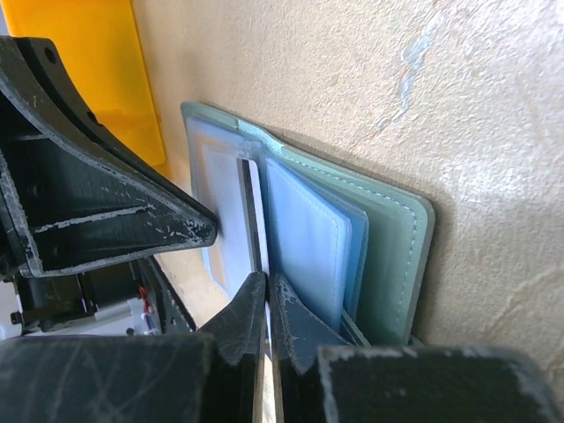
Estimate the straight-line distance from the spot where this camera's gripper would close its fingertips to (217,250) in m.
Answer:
0.066

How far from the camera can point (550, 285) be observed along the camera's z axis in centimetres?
7.2

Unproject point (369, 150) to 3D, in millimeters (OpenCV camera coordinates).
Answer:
(24, -17, 105)

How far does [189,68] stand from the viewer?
0.205 meters

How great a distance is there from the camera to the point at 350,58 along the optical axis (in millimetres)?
103

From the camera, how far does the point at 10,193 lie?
0.505 ft

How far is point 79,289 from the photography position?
1.468 feet

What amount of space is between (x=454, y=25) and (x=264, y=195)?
0.085 m

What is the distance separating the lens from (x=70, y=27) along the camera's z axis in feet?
0.801

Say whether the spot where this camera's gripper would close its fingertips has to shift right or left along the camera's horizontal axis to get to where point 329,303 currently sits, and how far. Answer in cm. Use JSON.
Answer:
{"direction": "right", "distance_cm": 1.9}

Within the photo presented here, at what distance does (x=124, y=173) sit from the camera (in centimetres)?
16.8

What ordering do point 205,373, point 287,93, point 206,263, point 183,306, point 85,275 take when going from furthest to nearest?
point 85,275 > point 183,306 > point 206,263 > point 287,93 > point 205,373

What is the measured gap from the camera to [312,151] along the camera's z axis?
12.7 centimetres

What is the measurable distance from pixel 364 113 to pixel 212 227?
0.108m

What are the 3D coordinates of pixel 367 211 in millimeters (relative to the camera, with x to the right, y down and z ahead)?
(22, 0, 102)

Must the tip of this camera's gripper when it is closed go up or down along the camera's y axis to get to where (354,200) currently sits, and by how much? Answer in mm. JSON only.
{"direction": "up", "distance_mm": 31}

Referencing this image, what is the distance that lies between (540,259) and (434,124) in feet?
0.113

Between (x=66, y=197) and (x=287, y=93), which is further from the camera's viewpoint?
(x=66, y=197)

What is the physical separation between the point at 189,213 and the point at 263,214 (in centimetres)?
5.1

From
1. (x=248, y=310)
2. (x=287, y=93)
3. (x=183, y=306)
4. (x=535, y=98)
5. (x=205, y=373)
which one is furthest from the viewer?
(x=183, y=306)

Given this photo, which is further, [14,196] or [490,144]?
[14,196]

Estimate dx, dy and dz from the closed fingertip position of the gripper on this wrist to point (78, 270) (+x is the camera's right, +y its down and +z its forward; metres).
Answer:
(-0.089, -0.001, 0.026)

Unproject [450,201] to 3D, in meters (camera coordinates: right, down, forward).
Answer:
(0.038, -0.002, 0.087)

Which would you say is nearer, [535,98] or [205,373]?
[205,373]

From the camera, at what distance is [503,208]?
3.01 inches

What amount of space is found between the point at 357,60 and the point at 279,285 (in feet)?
0.227
